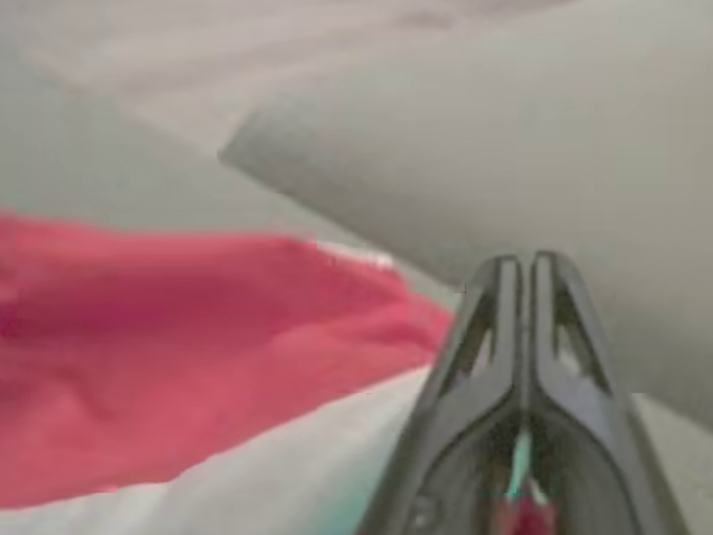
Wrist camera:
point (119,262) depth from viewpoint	27.4 centimetres
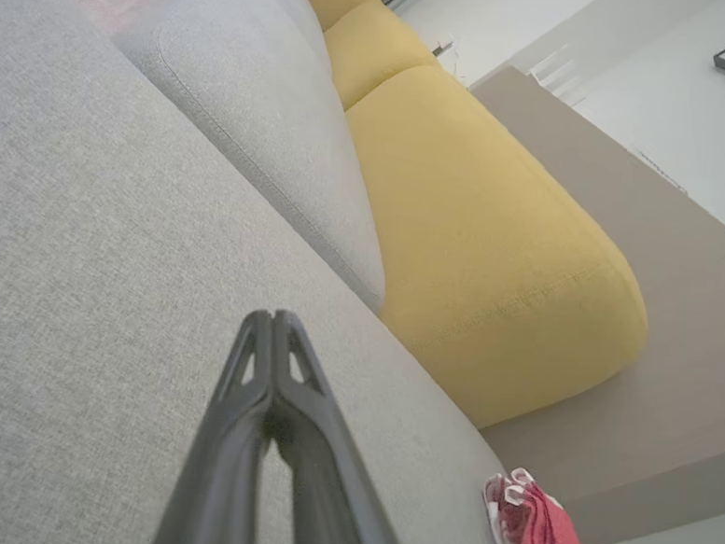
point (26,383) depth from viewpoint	13.8 centimetres
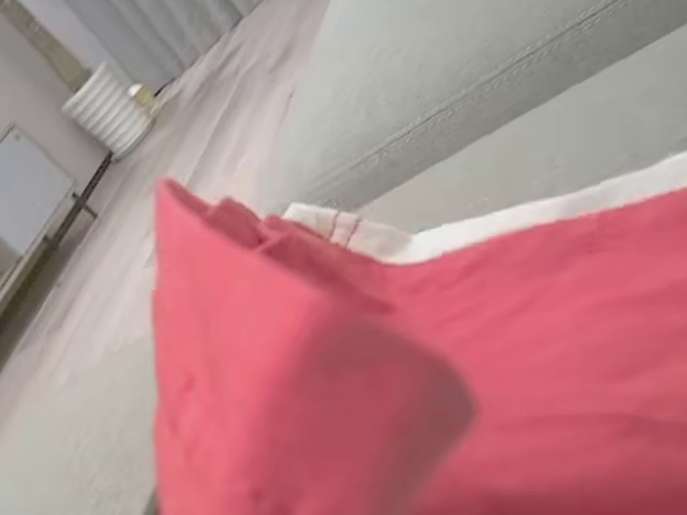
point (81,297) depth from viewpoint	221.1 centimetres
